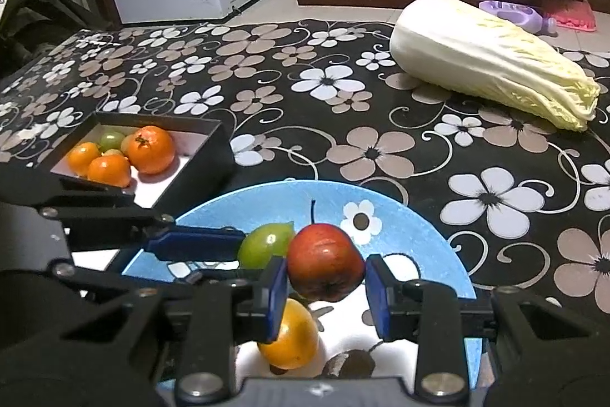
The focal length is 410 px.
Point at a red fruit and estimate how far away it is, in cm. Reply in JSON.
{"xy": [324, 263], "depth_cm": 13.7}
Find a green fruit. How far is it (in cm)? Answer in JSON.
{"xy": [265, 243], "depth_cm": 20.5}
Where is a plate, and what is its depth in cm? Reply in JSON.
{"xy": [379, 225], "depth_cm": 24.3}
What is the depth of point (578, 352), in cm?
5.5
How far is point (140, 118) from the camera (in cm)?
35.1
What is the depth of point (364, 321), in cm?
21.4
